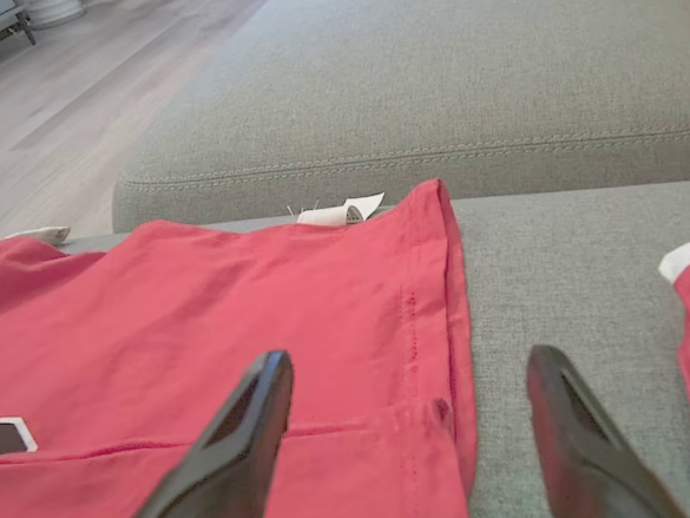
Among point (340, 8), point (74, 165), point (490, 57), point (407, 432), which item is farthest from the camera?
point (74, 165)

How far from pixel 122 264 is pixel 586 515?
0.838 feet

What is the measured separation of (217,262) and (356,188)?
18.3cm

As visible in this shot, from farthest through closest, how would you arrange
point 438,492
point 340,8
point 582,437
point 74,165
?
point 74,165
point 340,8
point 438,492
point 582,437

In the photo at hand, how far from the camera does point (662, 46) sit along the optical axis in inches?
17.24

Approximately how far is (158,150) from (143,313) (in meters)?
0.290

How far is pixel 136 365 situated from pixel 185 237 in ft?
0.291

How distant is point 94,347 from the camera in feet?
0.786

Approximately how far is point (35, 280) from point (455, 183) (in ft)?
0.873

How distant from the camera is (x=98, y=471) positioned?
0.178m

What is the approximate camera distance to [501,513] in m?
0.142

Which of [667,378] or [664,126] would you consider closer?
[667,378]

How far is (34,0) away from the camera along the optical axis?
9.665 ft

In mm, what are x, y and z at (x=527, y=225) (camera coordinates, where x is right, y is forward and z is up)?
(84, 263, 15)

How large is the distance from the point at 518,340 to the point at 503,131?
9.91 inches

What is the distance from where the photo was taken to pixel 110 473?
0.580 ft

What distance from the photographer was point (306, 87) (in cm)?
50.3

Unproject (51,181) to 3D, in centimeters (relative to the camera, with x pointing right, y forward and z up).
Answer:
(-68.6, 145.1, 17.9)

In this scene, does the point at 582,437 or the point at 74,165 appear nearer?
the point at 582,437

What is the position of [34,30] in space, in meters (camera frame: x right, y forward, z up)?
(-1.494, 3.049, 1.100)

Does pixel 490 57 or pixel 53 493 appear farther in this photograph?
pixel 490 57

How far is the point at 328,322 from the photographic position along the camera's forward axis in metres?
0.221

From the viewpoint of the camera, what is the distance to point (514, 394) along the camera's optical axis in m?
0.173
